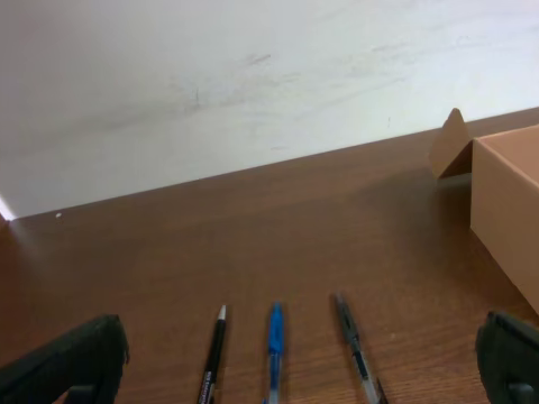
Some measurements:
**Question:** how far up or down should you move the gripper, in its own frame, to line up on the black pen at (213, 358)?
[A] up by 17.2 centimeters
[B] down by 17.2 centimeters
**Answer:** [B]

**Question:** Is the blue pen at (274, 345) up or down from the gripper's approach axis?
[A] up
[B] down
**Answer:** [B]

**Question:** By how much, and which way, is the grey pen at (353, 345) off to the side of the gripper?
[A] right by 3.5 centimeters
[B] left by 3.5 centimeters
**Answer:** [A]

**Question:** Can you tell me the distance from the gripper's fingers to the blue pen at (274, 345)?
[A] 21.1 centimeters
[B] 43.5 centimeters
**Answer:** [A]

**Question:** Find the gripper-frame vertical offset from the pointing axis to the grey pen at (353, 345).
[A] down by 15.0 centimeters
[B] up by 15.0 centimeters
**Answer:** [A]

